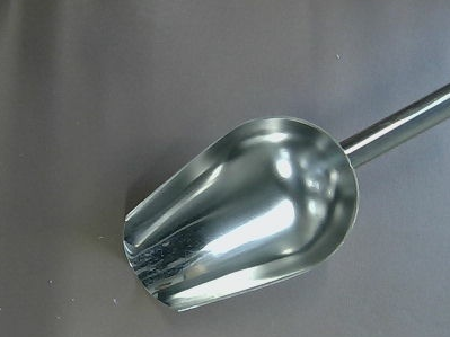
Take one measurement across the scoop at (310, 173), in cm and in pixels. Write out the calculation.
True size: about 8.1 cm
Edge pixels: (275, 118), (347, 231)
Size in the image = sqrt((347 - 275)^2 + (231 - 118)^2) = 134 px
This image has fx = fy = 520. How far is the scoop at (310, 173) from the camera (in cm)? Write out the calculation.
Depth = focal length * true size / size in the image = 520 * 8.1 / 134 = 31.4 cm
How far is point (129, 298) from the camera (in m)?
0.347
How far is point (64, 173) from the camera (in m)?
0.346
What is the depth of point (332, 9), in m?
0.359
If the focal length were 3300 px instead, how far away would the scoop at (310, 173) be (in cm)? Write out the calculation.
Depth = focal length * true size / size in the image = 3300 * 8.1 / 134 = 199.5 cm
